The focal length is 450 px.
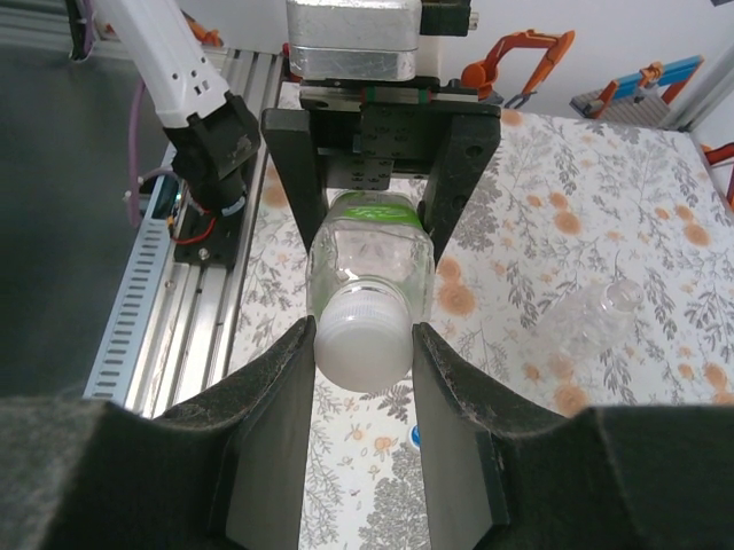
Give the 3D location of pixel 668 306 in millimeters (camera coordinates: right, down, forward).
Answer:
(392, 44, 587)

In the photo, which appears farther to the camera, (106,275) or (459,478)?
(106,275)

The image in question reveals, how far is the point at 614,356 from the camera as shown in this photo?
0.539 metres

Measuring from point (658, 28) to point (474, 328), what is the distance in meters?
0.576

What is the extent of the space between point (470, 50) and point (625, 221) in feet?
1.199

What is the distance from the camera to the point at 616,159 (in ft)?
2.371

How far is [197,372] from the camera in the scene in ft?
1.530

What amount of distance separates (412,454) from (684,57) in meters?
0.773

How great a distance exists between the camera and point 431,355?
11.1 centimetres

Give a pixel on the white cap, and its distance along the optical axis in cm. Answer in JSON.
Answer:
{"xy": [365, 335], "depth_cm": 13.8}

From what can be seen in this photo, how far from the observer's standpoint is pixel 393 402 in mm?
476

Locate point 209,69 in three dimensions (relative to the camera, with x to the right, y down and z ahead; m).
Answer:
(-0.155, -0.198, 0.435)

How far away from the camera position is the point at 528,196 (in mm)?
655

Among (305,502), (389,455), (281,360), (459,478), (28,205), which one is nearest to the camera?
(459,478)

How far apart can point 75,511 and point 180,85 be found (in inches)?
17.90

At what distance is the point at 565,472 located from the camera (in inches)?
1.63

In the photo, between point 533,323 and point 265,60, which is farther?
point 265,60

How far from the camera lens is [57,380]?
1.456 ft
